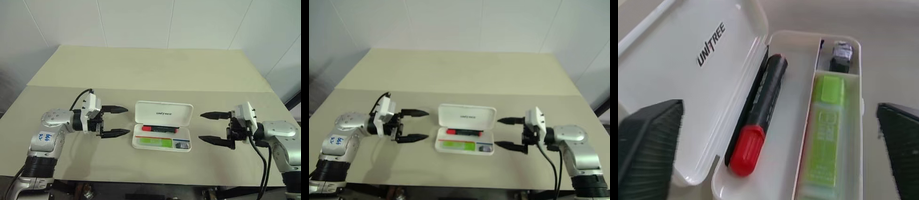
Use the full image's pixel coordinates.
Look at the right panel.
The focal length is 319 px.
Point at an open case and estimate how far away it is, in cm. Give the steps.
Location: (688, 51)
Edge pixels: (641, 22), (862, 183)
Apparent size = sqrt((862 - 641)**2 + (183 - 22)**2) = 273 px
Actual size ~ 15.9 cm
Depth = focal length * actual size / apparent size = 319 * 15.9 / 273 = 18.6 cm
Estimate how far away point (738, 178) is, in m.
0.211
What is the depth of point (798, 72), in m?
0.296
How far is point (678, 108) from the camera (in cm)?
10.0
